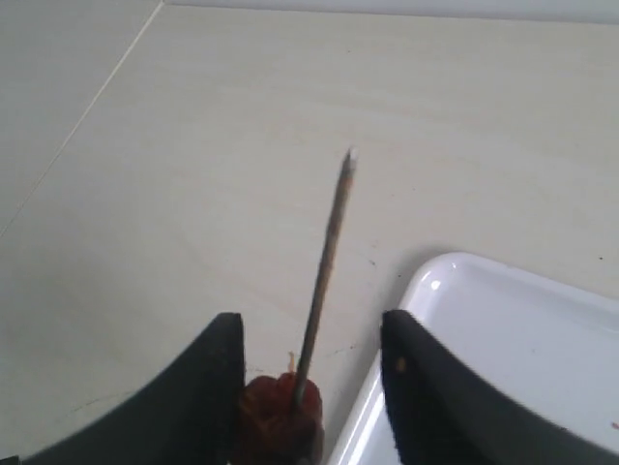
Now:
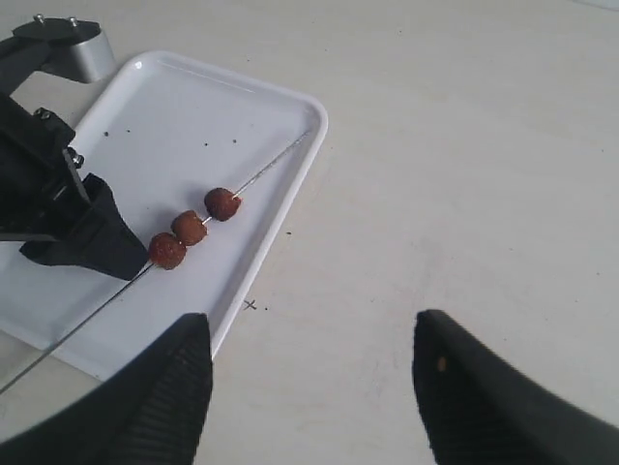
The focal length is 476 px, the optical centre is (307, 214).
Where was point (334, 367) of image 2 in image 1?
out of view
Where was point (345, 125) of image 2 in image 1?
out of view
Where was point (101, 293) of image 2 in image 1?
out of view
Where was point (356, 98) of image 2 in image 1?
out of view
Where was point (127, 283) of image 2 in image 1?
out of view
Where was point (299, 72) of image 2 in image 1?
out of view
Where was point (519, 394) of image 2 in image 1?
on the gripper
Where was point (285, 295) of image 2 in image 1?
out of view
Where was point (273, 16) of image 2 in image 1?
out of view
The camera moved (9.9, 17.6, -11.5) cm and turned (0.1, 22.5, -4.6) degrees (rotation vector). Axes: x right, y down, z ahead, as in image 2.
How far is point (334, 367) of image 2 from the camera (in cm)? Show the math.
Match in image 1: out of view, so can't triangulate
Depth ≈ 31.5 cm
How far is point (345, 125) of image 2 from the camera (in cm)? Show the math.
Match in image 1: out of view, so can't triangulate
Depth ≈ 40.4 cm
